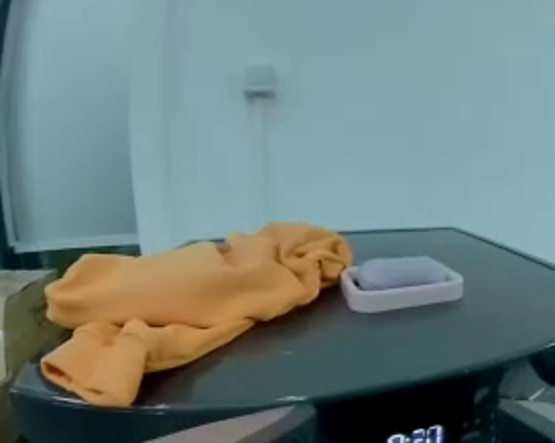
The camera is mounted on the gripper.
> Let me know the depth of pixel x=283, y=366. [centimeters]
20.6 cm
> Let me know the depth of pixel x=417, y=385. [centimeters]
16.1 cm
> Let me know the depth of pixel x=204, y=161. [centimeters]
94.1 cm
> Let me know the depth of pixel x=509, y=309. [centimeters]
22.0 cm
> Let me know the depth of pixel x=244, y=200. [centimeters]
94.5 cm
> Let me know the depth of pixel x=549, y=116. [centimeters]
79.2 cm
